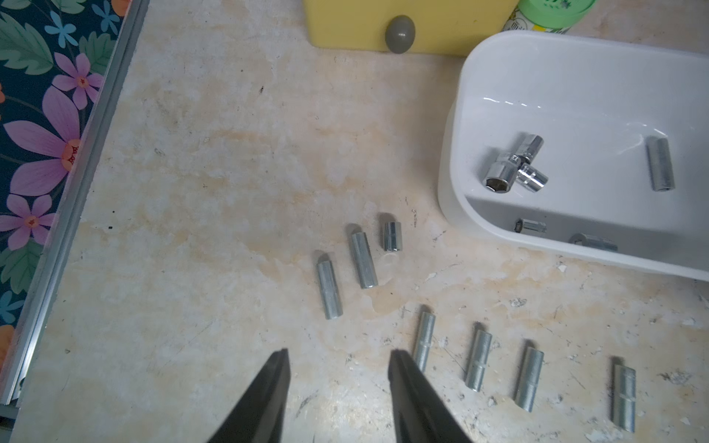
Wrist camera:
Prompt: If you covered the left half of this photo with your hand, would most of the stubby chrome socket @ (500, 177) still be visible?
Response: Yes

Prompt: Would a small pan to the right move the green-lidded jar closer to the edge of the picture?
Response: No

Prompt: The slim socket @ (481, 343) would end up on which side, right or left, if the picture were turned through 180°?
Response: Left

